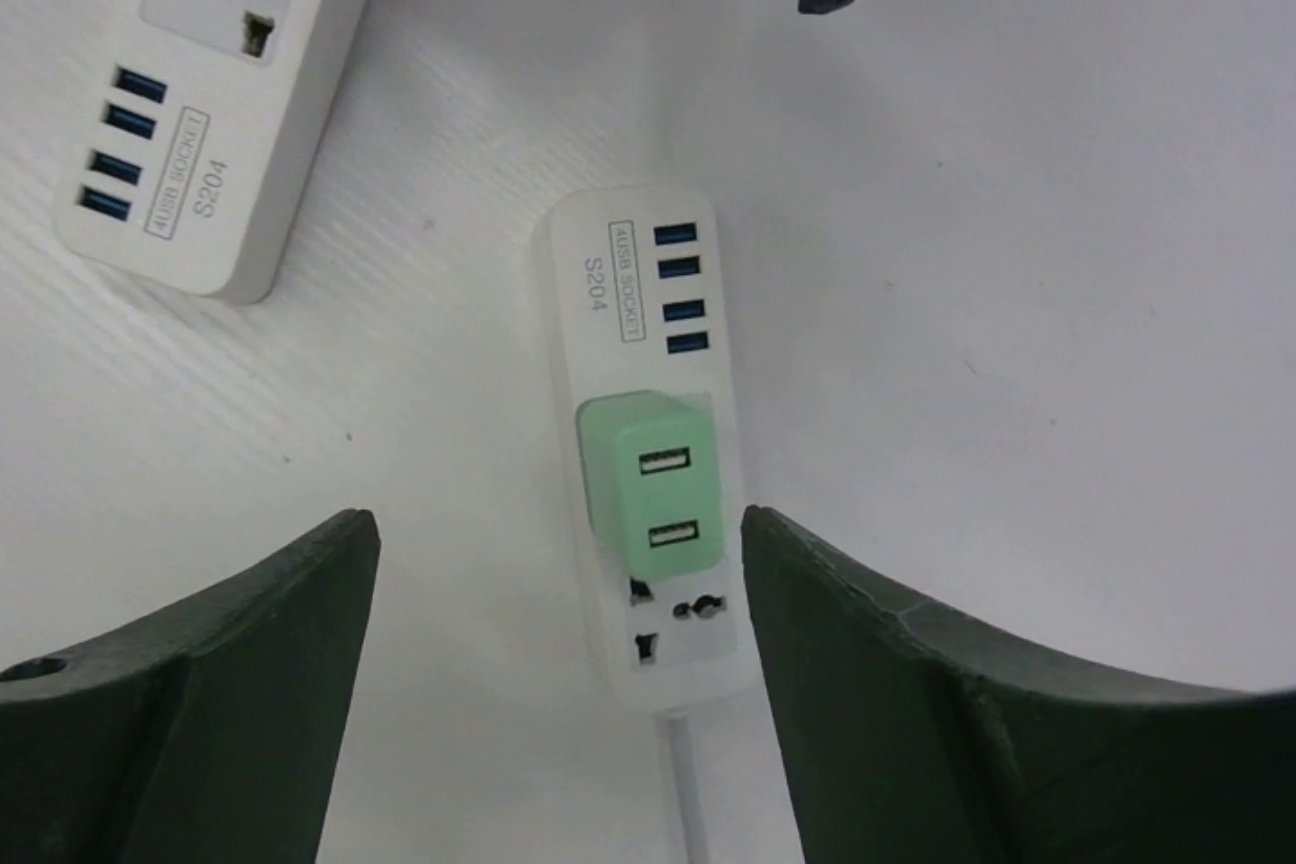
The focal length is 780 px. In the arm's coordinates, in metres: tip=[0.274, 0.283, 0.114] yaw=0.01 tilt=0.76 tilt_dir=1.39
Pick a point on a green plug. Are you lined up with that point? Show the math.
Green plug: pixel (643, 432)
Where the gripper would land, going straight down: (501, 438)
Offset right in the picture ≈ 0.025 m
Offset up in the picture ≈ 0.013 m
Picture right, in the arm's axes = (cos(yaw), sin(yaw)) = (cos(0.01), sin(0.01)) = (1.000, 0.010)
Picture up, in the arm's axes = (-sin(yaw), cos(yaw)) = (-0.010, 1.000)
Move = offset right × picture right + offset up × picture up = 0.025 × (1.000, 0.010) + 0.013 × (-0.010, 1.000) = (0.025, 0.013) m
New position = tip + move = (0.274, 0.283) + (0.025, 0.013) = (0.299, 0.296) m
Length of the move = √(0.025² + 0.013²) = 0.028 m
Lined up (within 0.02 m)? 0.028 ≥ 0.02, so no
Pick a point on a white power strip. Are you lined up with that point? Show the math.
White power strip: pixel (198, 134)
Where the gripper would land, going straight down: (501, 438)
Offset right in the picture ≈ -0.080 m
Offset up in the picture ≈ 0.086 m
Picture right, in the arm's axes = (cos(yaw), sin(yaw)) = (cos(0.01), sin(0.01)) = (1.000, 0.010)
Picture up, in the arm's axes = (-sin(yaw), cos(yaw)) = (-0.010, 1.000)
Move = offset right × picture right + offset up × picture up = -0.080 × (1.000, 0.010) + 0.086 × (-0.010, 1.000) = (-0.081, 0.085) m
New position = tip + move = (0.274, 0.283) + (-0.081, 0.085) = (0.193, 0.368) m
Length of the move = √((-0.081)² + 0.085²) = 0.117 m
Lined up (within 0.02 m)? 0.117 ≥ 0.02, so no
